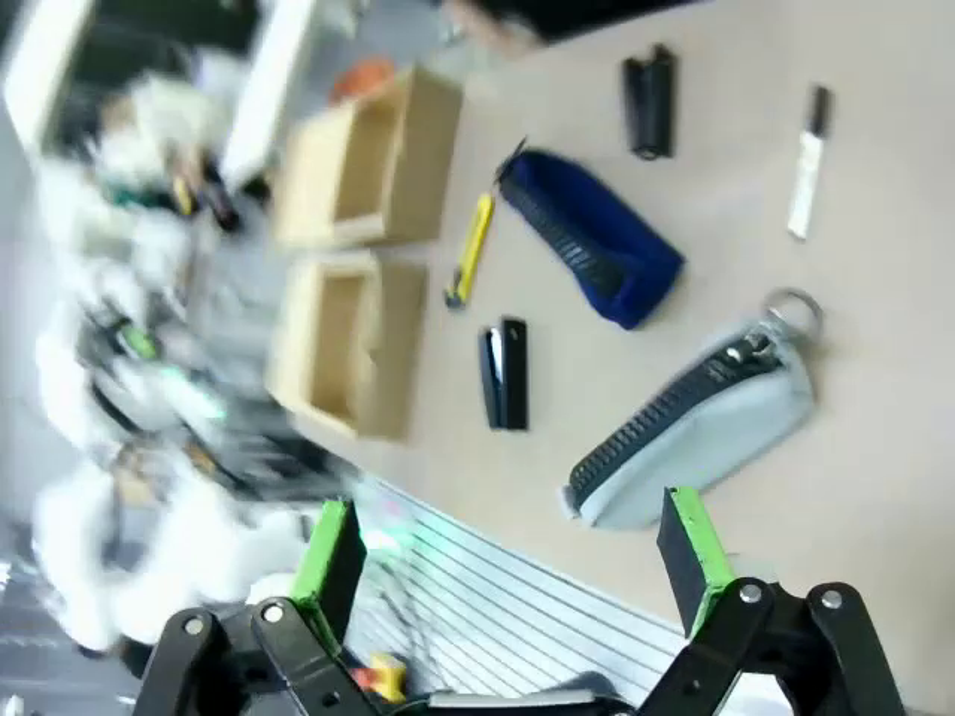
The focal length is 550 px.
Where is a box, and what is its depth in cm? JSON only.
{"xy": [363, 178], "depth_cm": 85.9}
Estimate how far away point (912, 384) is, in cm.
28.8
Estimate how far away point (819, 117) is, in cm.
34.5
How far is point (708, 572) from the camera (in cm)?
10.0
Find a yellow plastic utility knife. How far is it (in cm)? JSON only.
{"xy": [458, 291], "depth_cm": 68.0}
